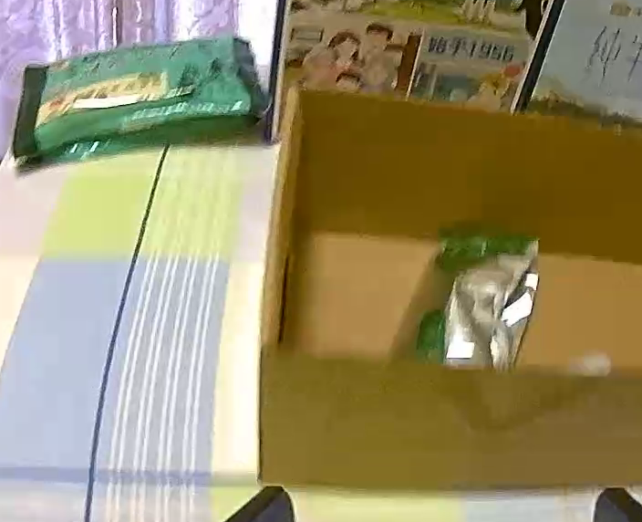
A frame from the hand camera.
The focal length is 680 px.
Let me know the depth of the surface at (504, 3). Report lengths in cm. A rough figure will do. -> Looks like 50 cm.
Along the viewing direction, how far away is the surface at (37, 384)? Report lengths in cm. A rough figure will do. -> The camera is 41 cm from the surface at (37, 384).
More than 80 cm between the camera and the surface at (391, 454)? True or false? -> False
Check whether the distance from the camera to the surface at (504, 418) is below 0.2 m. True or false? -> False
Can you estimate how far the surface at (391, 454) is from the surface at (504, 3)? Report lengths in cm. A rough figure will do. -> About 36 cm apart.
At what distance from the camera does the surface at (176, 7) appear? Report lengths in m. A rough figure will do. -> Approximately 1.46 m.
